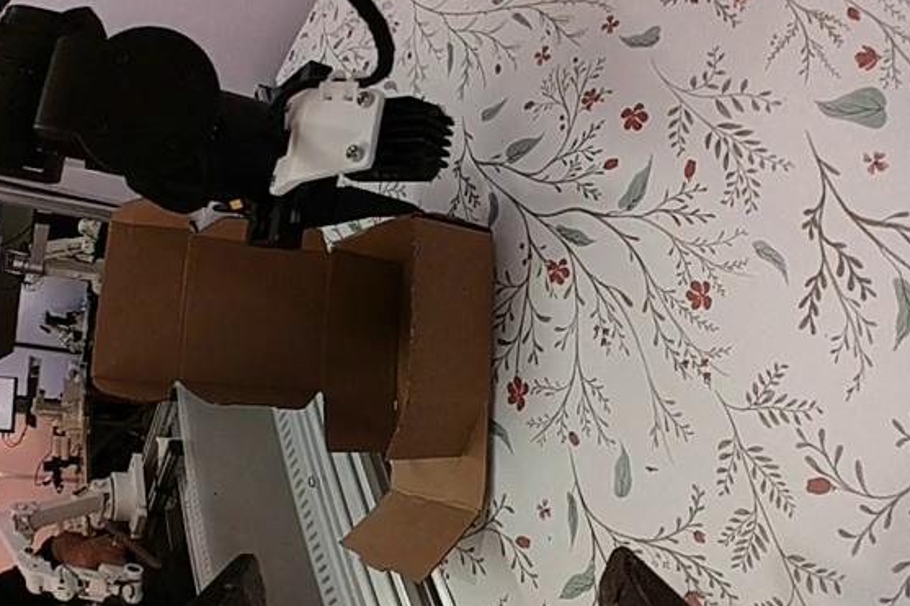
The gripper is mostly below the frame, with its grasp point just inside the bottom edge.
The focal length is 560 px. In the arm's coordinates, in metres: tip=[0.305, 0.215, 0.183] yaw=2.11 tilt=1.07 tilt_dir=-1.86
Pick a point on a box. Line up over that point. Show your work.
Box: pixel (378, 324)
Going straight down, the gripper lands at: (754, 481)
Gap right in the image: about -0.236 m
Gap up in the image: about 0.111 m
Image right, in the arm's axes = (cos(yaw), sin(yaw)) = (cos(2.11), sin(2.11)) = (-0.513, 0.858)
Image up, in the arm's axes = (-sin(yaw), cos(yaw)) = (-0.858, -0.513)
Move = gap right * image right + gap up * image up = -0.236 * (-0.513, 0.858) + 0.111 * (-0.858, -0.513) = (0.026, -0.259) m
Goal = tip + move = (0.305, 0.215) + (0.026, -0.259) = (0.331, -0.044) m
Distance to move = sqrt(0.026^2 + (-0.259)^2) = 0.260 m
Lined up to begin with (within 0.02 m)? 0.260 >= 0.02, so no
